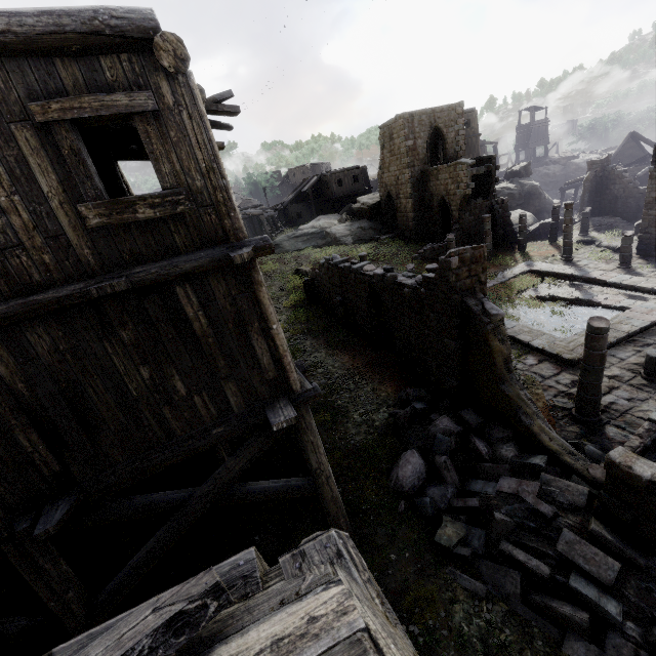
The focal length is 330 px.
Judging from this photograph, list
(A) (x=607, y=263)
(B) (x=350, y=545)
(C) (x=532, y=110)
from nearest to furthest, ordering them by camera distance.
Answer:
(B) (x=350, y=545) < (A) (x=607, y=263) < (C) (x=532, y=110)

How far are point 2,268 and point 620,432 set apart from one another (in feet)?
46.7

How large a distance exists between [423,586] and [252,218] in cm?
3749

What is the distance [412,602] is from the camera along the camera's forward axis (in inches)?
255

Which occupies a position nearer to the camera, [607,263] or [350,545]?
[350,545]

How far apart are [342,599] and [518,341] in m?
15.6

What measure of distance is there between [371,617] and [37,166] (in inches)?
217

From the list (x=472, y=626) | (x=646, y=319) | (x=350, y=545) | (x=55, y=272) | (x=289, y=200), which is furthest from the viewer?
(x=289, y=200)

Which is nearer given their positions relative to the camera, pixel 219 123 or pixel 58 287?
pixel 58 287

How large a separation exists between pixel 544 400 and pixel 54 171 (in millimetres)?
13872

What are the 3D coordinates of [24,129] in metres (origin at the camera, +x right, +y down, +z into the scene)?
(-3.54, -2.31, 3.82)

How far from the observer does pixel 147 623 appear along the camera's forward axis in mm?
1598

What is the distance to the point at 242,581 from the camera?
203 centimetres

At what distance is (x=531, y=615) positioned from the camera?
237 inches

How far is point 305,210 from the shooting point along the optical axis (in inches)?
1820

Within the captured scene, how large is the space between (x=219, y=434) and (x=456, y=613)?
5.65m

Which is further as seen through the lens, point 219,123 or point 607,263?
point 607,263

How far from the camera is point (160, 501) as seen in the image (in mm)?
5754

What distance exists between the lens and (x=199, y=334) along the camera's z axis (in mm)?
5117

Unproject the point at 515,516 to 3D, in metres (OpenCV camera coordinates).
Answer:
(4.11, 4.14, 7.21)

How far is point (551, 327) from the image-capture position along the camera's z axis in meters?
15.9

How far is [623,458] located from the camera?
20.1ft

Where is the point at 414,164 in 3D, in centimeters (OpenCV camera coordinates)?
(752, -1419, 2847)
